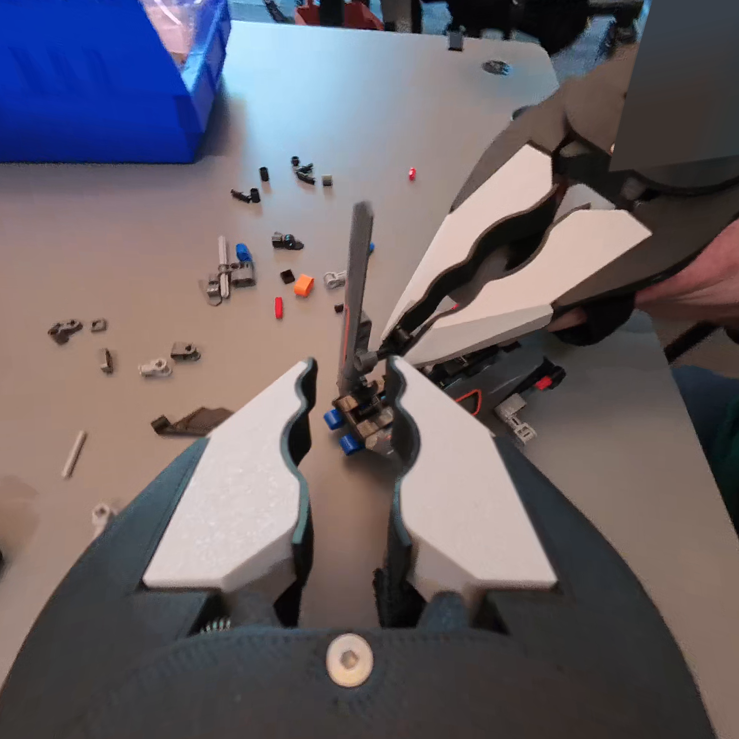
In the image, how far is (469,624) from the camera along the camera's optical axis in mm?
63

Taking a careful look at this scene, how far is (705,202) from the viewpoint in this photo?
14.0 centimetres

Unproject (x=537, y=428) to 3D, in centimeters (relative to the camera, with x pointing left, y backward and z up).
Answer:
(-9.2, -21.1, -3.4)

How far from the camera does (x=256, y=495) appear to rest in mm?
75

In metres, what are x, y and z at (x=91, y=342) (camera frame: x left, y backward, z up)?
(0.169, -0.221, 0.015)

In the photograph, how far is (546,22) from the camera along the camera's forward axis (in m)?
1.526

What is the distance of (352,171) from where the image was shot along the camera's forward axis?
1.099 ft

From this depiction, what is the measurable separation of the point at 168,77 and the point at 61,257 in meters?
0.144

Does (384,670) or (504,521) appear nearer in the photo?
(384,670)

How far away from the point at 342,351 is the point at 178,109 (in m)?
0.255

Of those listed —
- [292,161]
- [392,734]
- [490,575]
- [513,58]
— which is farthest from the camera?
[513,58]

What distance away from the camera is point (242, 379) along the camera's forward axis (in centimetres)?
21.4

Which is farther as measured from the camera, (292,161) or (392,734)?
(292,161)

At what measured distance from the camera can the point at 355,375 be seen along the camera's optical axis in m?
0.170

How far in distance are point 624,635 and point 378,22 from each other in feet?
7.531

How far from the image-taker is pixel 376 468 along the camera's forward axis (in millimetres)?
191

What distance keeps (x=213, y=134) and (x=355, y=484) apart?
0.344 metres

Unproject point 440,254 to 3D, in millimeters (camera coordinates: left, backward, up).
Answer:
(-29, -168, 48)

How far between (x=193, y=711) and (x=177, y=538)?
0.098ft

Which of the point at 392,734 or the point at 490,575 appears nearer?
the point at 392,734

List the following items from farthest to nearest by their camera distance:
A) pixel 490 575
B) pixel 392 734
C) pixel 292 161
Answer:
pixel 292 161, pixel 490 575, pixel 392 734

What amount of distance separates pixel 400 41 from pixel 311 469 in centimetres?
53.5

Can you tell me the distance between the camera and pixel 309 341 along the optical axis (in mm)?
233
